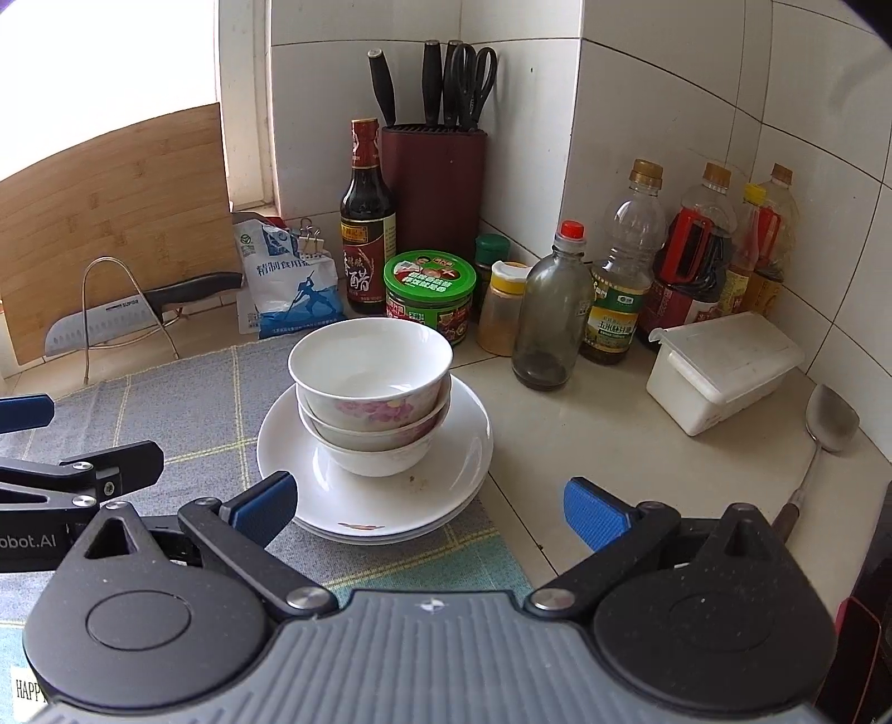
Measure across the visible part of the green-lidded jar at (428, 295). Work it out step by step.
Physical size ≈ 9.5 cm
Edge pixels: (386, 288), (471, 302)
Apparent size = √((471 − 386)² + (302 − 288)²) = 86 px
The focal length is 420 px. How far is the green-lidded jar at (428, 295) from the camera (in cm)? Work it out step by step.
Depth = focal length × physical size / apparent size = 420 × 9.5 / 86 = 46.4 cm
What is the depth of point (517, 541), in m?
0.296
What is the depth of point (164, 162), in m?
0.376
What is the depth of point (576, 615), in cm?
5.1
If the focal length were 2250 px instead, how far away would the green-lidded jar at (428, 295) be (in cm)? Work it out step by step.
Depth = focal length × physical size / apparent size = 2250 × 9.5 / 86 = 248.5 cm
